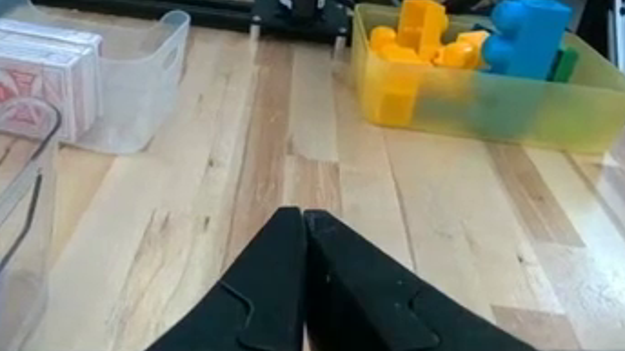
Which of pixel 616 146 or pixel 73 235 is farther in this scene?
pixel 616 146

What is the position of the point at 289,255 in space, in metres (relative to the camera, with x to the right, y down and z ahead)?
(-0.003, 0.011, 0.084)

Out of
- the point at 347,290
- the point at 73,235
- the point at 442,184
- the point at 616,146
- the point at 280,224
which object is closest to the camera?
the point at 347,290

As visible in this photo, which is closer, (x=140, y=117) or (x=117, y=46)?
(x=140, y=117)

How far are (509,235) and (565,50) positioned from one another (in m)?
0.259

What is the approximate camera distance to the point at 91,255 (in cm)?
34.8

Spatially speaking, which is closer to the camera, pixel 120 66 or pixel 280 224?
pixel 280 224

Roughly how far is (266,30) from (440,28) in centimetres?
22.2

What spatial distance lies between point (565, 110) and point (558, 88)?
0.025 metres

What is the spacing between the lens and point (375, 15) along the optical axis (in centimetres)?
68.4

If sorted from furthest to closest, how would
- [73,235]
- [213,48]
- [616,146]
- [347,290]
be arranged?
[213,48] → [616,146] → [73,235] → [347,290]

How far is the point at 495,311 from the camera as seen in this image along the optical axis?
372 mm

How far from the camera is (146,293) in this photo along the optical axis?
331 mm

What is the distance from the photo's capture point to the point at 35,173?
0.838ft

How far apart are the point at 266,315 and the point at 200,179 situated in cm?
38.0

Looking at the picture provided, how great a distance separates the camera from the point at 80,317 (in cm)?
30.8

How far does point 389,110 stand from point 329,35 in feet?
0.707

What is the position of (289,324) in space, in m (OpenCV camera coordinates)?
(-0.003, 0.016, 0.065)

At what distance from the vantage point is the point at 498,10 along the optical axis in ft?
1.749

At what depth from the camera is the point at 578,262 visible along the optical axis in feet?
1.409

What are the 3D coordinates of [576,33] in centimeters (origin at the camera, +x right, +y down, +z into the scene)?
(32.6, -17.8, 75.6)

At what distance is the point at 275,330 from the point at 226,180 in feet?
1.265

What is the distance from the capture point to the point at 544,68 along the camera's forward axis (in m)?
0.544
